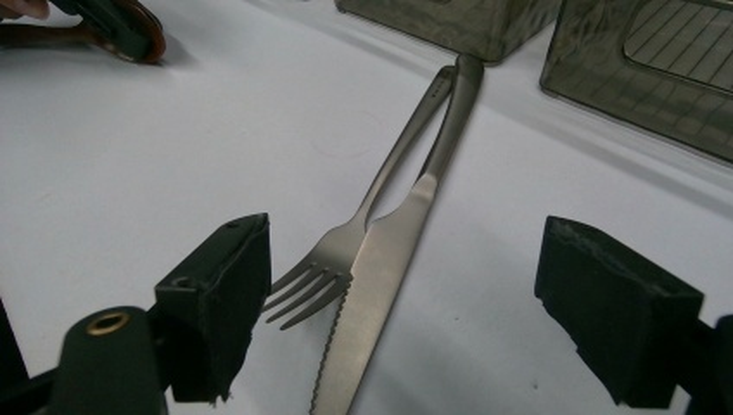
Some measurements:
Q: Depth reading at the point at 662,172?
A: 170 mm.
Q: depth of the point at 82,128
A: 234 mm.
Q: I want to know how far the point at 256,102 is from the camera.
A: 232 mm.
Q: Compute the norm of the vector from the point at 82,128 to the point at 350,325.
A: 218 mm.
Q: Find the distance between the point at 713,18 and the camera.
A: 235 mm.
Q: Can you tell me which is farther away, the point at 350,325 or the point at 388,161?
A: The point at 388,161.
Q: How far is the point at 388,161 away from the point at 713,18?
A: 233 mm.
